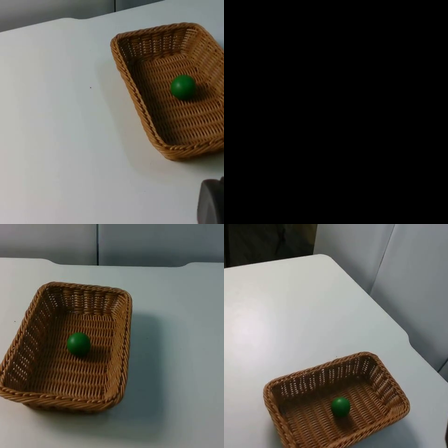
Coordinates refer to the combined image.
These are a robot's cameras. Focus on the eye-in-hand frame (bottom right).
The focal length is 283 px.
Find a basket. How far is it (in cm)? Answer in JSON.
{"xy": [396, 391], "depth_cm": 68.1}
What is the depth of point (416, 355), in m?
0.878
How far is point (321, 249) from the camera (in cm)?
130.7
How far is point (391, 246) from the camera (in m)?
0.962
